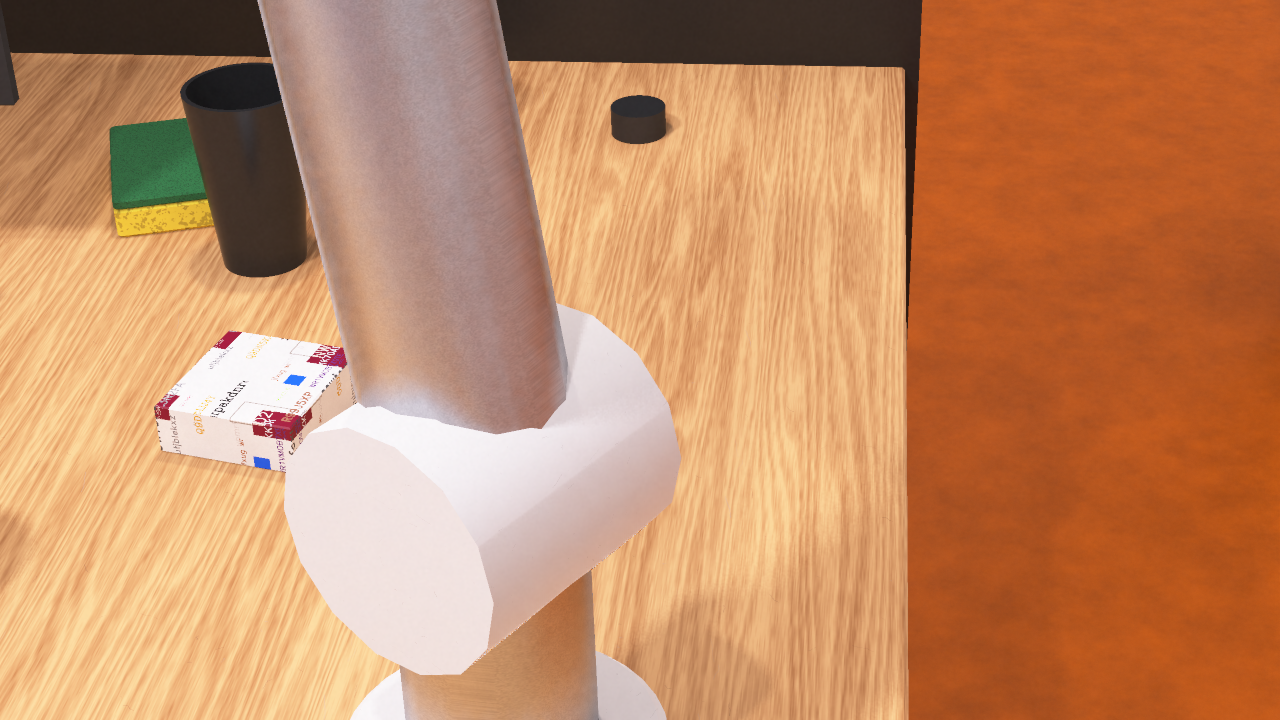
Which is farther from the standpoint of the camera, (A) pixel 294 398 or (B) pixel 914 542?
(B) pixel 914 542

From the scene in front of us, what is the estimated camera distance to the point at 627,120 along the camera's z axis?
1.366 meters

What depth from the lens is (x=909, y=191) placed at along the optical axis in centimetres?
151.9

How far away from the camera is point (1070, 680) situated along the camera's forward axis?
6.886ft

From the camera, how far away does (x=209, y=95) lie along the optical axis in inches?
47.95

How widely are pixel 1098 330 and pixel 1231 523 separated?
1.420 ft

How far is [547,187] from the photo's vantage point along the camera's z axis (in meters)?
1.322

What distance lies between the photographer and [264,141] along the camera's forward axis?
1179 millimetres

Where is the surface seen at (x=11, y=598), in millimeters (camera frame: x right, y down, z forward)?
(-290, 110, 969)

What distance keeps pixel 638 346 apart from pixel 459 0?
0.498 meters

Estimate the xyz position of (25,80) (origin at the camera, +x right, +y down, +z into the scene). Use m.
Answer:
(-0.436, -0.199, 1.492)

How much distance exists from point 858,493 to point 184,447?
341 mm

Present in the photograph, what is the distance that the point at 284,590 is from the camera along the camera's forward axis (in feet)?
3.179

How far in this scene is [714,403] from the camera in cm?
109.8

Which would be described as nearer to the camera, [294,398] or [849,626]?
[849,626]

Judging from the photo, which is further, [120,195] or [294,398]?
[120,195]

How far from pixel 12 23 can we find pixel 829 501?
2.653ft
